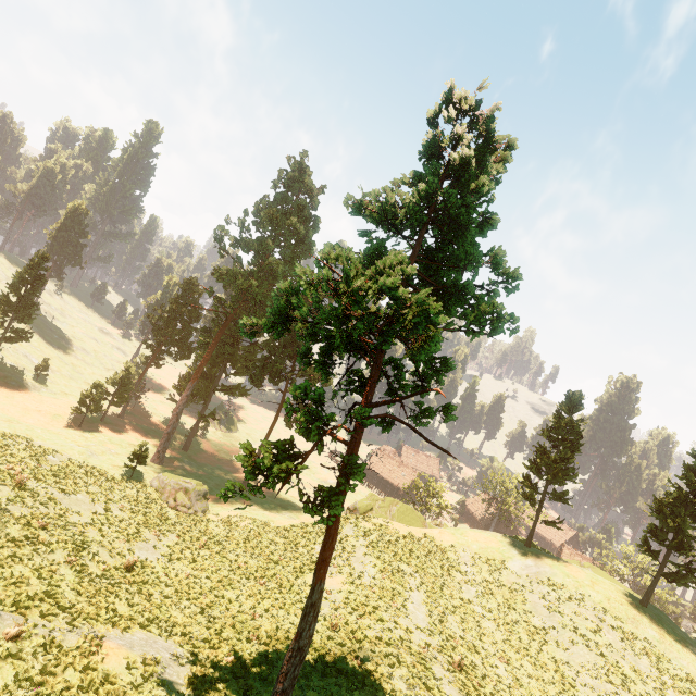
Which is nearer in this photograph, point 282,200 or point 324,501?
point 324,501

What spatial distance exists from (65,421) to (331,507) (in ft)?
159

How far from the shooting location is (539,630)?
1013 inches

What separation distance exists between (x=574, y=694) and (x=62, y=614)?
1075 inches

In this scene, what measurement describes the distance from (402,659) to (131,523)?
1879 cm

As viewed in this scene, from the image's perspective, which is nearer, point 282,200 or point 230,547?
point 230,547

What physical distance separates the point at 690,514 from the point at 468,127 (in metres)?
37.5

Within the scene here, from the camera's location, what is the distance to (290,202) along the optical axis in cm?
4409

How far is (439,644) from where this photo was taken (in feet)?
66.6

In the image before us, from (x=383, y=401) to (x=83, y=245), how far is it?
82.3 metres

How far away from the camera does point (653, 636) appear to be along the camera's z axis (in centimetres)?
2619

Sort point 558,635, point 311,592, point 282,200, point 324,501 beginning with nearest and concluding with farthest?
point 324,501 < point 311,592 < point 558,635 < point 282,200

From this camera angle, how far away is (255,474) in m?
10.0

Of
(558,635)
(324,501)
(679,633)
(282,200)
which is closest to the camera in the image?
(324,501)

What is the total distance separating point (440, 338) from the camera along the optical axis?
10.0 metres

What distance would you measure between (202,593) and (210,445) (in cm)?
4699

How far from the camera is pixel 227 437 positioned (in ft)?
239

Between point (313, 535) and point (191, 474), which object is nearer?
point (313, 535)

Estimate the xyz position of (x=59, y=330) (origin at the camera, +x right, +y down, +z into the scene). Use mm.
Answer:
(-61189, -3803, 73750)

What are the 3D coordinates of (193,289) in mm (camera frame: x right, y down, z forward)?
(-24464, -9185, 54938)

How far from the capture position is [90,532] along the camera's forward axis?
1892cm

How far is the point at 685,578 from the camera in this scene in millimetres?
29328

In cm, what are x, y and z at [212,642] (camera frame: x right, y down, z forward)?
(-602, 1308, 1547)
